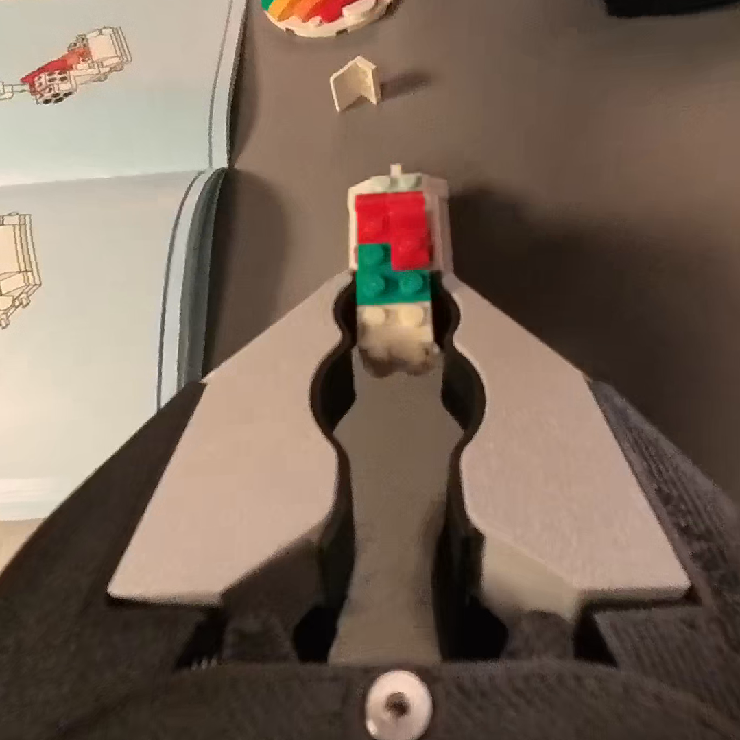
Q1. For the spot at [32, 68] and the spot at [657, 385], whose distance to the camera is larger?
A1. The spot at [32, 68] is the farther one.

Q2. If you measured from the camera, how much farther would the spot at [714, 252] be than the spot at [555, 514]?
A2. by 9.7 cm

Q3. Is the spot at [565, 607] located more distant from the camera compared to the spot at [260, 374]? Write 1 for yes and 0 for no.
A3. 0

Q4. The spot at [717, 173] is how far from the camera?
A4. Depth: 18.1 cm.

Q5. Give me the direct distance from the spot at [565, 607] to the spot at [714, 252].
A5. It comes to 15.4 cm.

